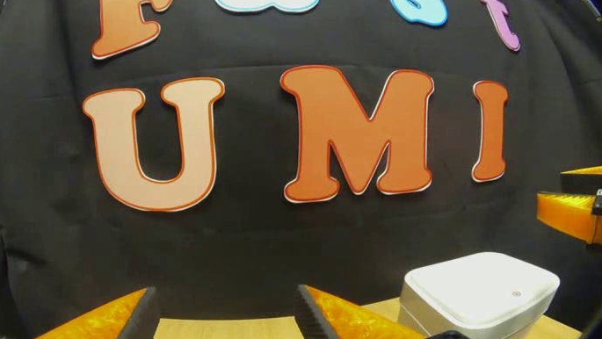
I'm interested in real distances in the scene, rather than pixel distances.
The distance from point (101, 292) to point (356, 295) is 25 inches.
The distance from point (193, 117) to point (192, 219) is 10 inches.
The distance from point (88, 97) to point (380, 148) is 26 inches.
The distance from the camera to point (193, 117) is 21 inches.
